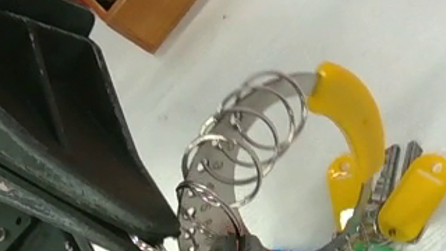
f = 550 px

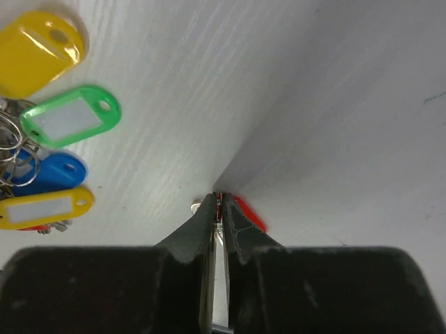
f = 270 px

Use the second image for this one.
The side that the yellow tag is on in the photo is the left.
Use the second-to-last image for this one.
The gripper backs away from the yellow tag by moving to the left.
